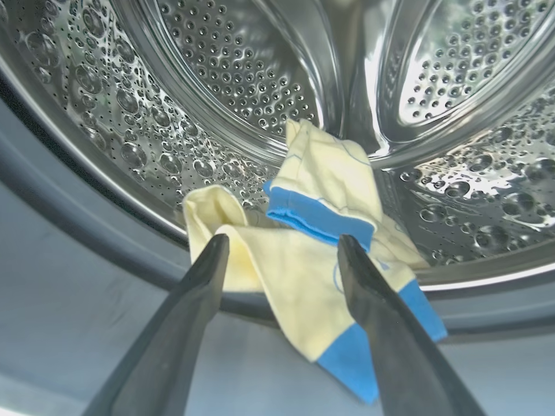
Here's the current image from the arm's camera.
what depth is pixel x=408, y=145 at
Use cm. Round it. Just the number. 36
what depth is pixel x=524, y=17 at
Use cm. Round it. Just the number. 27
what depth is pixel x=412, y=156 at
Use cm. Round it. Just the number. 36
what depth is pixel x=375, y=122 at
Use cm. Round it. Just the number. 36
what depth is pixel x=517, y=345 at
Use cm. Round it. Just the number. 13
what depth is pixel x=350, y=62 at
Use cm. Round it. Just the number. 33
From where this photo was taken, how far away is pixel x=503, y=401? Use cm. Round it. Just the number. 11
